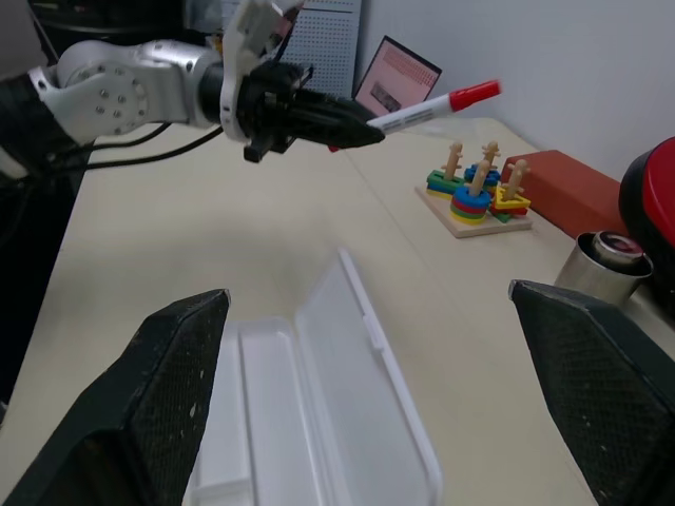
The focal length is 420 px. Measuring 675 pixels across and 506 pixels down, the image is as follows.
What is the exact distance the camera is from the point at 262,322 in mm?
377

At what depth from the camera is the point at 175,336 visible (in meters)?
0.072

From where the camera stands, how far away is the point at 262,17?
259mm

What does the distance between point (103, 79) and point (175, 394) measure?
296 mm

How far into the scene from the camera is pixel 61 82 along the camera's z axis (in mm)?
289

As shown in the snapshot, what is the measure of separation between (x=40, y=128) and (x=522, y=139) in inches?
30.28

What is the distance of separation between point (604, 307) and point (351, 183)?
53.9 centimetres

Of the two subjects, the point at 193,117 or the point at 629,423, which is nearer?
the point at 629,423

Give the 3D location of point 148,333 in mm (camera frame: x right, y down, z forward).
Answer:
(-33, 14, 73)

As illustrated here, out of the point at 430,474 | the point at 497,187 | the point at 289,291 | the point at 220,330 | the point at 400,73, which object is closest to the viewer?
the point at 220,330

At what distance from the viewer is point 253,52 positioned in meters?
0.278

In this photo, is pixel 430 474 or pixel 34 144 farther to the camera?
pixel 34 144

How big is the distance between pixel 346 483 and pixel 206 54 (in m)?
0.315

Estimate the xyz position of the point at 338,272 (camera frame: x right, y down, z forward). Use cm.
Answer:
(0.4, 1.4, 31.5)

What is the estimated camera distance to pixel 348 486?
26.1cm

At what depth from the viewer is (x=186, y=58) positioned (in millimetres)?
302

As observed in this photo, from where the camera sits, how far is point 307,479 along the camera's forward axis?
275 millimetres

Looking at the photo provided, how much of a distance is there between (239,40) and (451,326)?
1.002ft

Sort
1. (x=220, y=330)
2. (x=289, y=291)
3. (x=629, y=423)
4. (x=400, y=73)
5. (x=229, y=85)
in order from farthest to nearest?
(x=400, y=73)
(x=289, y=291)
(x=229, y=85)
(x=220, y=330)
(x=629, y=423)

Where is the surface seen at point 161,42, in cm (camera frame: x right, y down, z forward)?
(-12.8, -15.9, 31.0)

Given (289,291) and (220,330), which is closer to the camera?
(220,330)

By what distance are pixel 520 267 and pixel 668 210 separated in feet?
0.501

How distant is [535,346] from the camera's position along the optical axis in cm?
9.3
